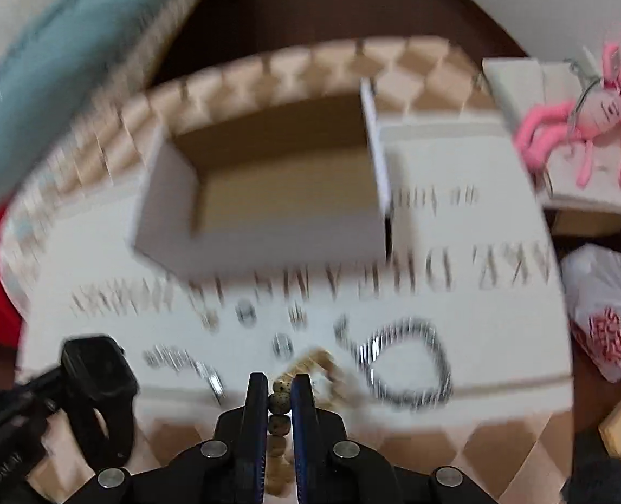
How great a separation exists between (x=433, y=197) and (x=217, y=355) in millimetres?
213

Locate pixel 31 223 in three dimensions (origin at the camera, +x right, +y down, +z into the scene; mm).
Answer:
(-406, -59, 366)

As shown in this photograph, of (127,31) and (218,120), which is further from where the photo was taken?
(127,31)

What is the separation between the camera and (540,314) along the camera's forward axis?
20.0 cm

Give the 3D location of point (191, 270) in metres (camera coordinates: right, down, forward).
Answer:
(-0.096, 0.014, 0.258)

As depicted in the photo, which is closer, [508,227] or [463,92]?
[508,227]

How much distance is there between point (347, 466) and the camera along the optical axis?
63 mm

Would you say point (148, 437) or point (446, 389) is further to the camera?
point (148, 437)

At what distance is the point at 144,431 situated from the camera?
0.22m

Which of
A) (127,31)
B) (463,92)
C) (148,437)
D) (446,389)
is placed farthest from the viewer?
(127,31)

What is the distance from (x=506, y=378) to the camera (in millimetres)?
188

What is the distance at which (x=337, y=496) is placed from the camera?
57mm

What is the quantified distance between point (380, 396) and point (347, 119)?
8.45 inches

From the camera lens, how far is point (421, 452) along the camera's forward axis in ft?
0.59

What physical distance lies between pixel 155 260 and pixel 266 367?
0.390ft

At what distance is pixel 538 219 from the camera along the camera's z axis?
230mm

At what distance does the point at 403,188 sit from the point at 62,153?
1.717 ft

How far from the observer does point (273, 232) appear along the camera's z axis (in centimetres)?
20.5

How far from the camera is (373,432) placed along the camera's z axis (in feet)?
0.63

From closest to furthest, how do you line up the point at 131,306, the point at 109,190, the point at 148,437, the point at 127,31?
1. the point at 148,437
2. the point at 131,306
3. the point at 109,190
4. the point at 127,31

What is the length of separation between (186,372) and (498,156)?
328 mm

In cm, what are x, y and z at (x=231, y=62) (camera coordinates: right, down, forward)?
(-31.0, -82.0, 123.2)

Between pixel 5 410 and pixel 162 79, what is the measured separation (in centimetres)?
162.5
